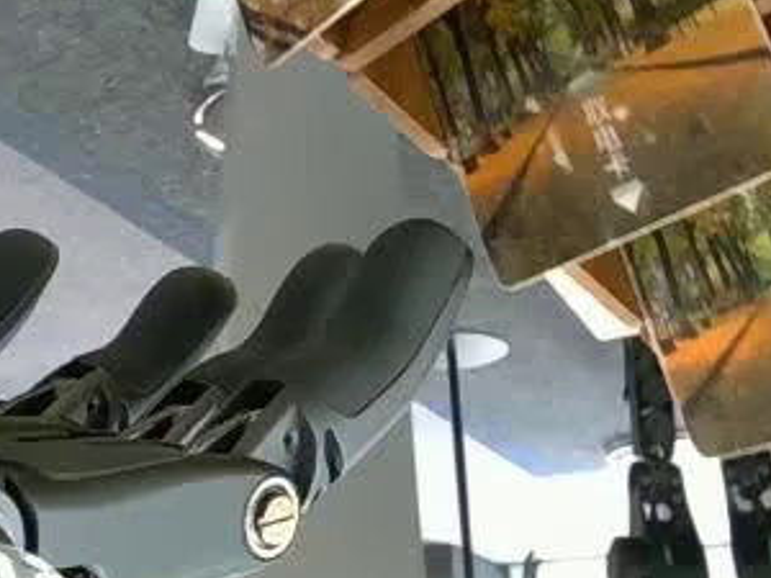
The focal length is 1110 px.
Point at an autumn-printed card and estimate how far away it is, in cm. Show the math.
Pixel: (607, 75)
Edge pixels: (447, 140), (752, 2)
Span in the image = √((752 - 447)² + (140 - 2)²) = 335 px
True span ≈ 4.9 cm
Distance from the camera = focal length · true span / span in the image = 1110 · 4.9 / 335 = 16.2 cm
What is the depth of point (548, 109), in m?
0.165
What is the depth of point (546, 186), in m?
0.165
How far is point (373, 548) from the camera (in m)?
0.960
